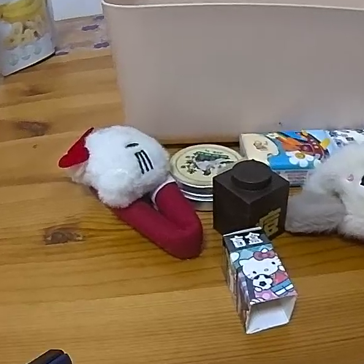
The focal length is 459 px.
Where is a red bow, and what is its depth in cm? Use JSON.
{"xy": [78, 151], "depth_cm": 28.0}
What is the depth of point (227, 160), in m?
0.308
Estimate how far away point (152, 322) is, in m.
0.236
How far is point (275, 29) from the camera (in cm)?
28.0
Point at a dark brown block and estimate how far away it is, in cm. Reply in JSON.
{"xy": [250, 203], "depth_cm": 24.6}
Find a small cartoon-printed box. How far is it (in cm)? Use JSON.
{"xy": [259, 283], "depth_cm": 22.3}
